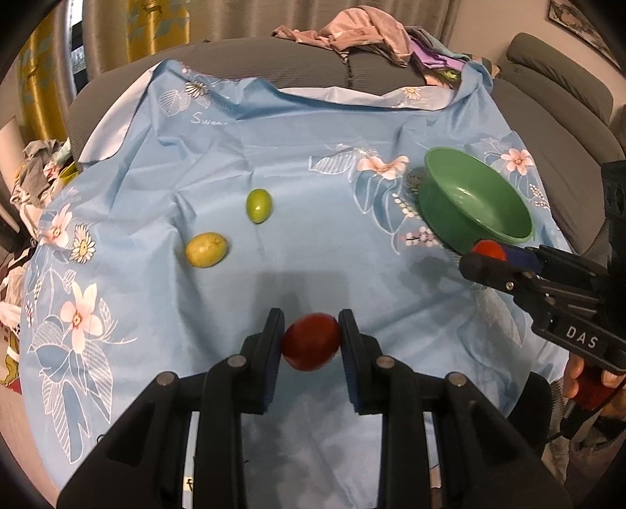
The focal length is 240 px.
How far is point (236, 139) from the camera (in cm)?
39.1
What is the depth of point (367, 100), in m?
0.521
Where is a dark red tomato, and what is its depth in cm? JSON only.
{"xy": [310, 346], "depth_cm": 9.9}
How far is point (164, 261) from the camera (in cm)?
21.3
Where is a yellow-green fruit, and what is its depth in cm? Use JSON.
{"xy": [207, 249], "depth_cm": 22.7}
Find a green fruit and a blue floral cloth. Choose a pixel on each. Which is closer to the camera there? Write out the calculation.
Green fruit: pixel (258, 205), depth ≈ 27.2 cm
Blue floral cloth: pixel (313, 165), depth ≈ 33.1 cm
Compare the depths: 27.2 < 33.1
Closer: green fruit
